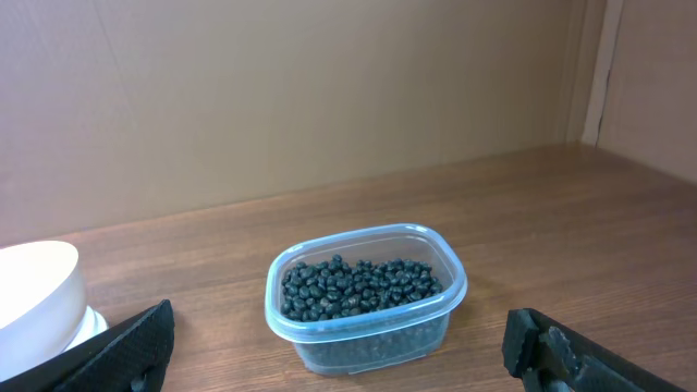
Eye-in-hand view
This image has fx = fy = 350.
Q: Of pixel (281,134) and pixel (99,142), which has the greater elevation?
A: Pixel (99,142).
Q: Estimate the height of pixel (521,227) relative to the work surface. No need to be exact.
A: 0 mm.
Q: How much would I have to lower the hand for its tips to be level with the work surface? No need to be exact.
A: 186 mm.
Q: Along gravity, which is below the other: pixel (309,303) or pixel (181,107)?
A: Pixel (309,303).
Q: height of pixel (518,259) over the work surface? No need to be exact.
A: 0 mm.
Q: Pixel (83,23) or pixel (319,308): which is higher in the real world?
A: Pixel (83,23).
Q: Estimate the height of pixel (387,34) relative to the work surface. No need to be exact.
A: 234 mm.
